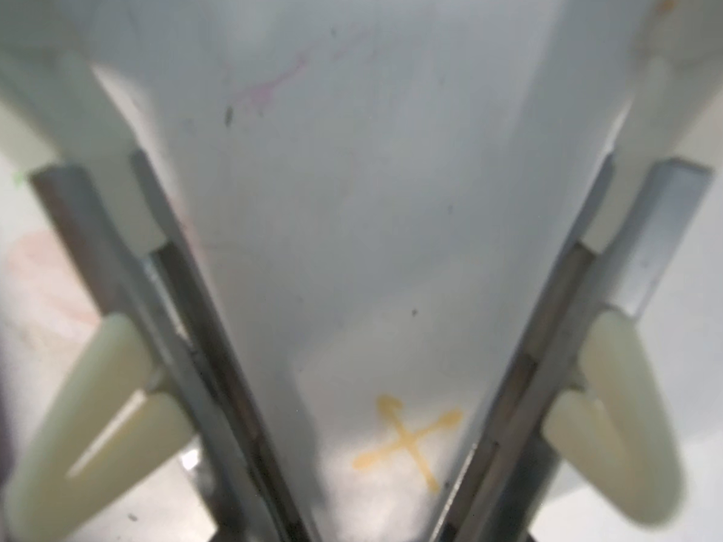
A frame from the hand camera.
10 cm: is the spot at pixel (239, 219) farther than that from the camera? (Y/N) N
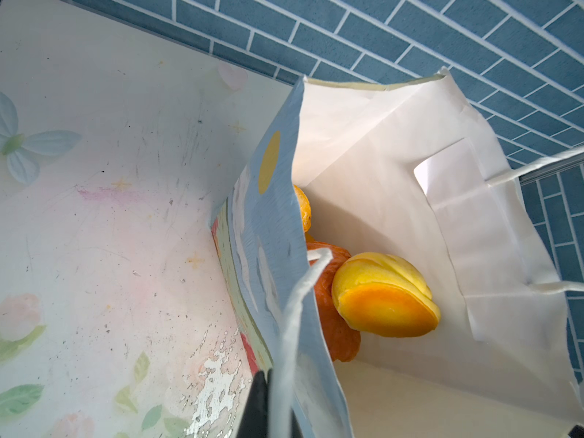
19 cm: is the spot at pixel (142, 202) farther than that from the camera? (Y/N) Y
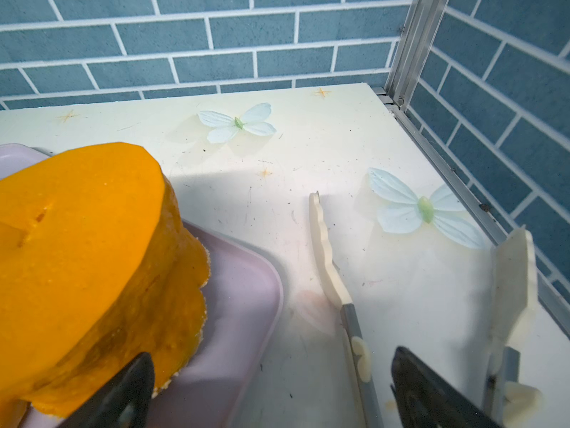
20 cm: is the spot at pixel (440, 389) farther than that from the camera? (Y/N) N
